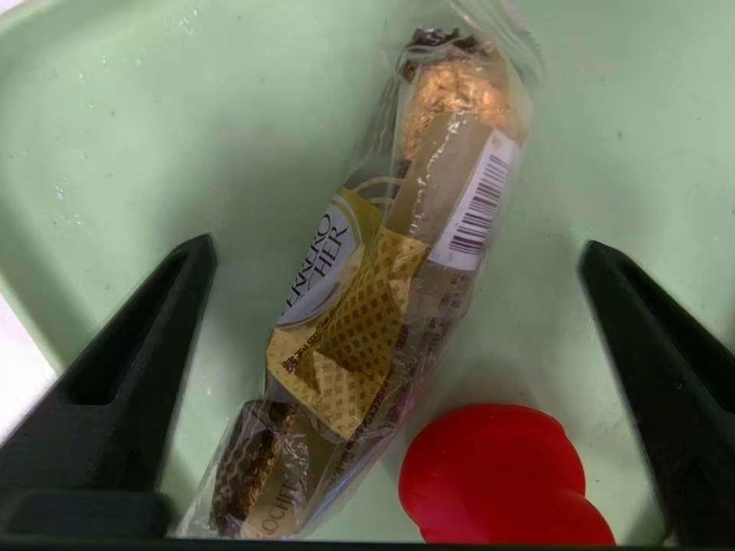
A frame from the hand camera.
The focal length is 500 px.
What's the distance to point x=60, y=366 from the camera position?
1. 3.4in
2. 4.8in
2
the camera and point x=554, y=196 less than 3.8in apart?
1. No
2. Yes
1
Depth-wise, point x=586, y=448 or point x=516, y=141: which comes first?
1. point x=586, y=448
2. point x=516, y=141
2
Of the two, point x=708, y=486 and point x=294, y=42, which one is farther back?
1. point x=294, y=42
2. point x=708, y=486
1
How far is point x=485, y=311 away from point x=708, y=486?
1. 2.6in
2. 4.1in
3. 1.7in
1
